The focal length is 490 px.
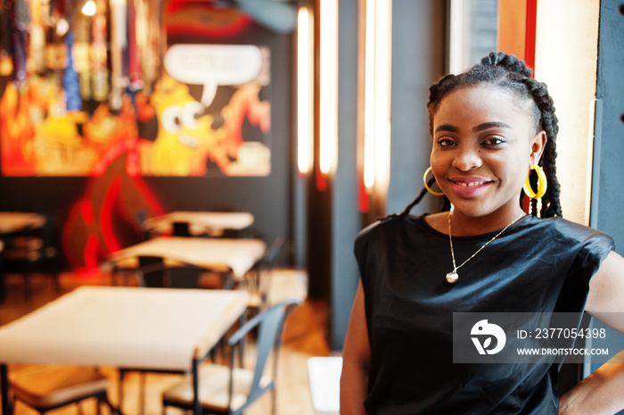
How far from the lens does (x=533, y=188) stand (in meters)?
1.01

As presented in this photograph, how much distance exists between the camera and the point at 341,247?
3.30m

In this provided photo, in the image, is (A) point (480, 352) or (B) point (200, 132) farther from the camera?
(B) point (200, 132)

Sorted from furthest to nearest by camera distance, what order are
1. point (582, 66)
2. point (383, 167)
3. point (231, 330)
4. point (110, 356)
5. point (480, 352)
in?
1. point (231, 330)
2. point (383, 167)
3. point (110, 356)
4. point (582, 66)
5. point (480, 352)

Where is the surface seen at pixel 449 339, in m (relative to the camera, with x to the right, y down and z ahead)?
(0.25, 0.24, 0.89)

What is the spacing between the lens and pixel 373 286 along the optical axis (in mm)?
1073

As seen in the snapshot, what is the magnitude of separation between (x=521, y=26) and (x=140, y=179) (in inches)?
211

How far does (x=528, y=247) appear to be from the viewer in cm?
89

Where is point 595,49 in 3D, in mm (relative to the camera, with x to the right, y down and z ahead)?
(588, -328, 1008)

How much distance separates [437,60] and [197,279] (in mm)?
2370

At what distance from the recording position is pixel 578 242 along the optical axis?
0.84 meters

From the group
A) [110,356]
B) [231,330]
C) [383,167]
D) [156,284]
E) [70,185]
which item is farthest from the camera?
[70,185]

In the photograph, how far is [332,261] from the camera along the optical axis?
11.0 feet

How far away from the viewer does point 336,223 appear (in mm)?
3309

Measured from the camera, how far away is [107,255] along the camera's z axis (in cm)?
594

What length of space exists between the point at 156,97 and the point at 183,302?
4361mm

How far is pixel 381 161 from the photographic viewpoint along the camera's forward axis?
2.58 meters

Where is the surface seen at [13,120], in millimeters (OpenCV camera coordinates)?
(-3530, -1024, 5742)

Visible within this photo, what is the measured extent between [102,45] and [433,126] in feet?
14.5

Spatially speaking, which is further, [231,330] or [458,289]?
[231,330]

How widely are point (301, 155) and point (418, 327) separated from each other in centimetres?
465

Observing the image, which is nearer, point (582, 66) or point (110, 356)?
point (582, 66)

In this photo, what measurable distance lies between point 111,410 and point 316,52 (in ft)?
12.0
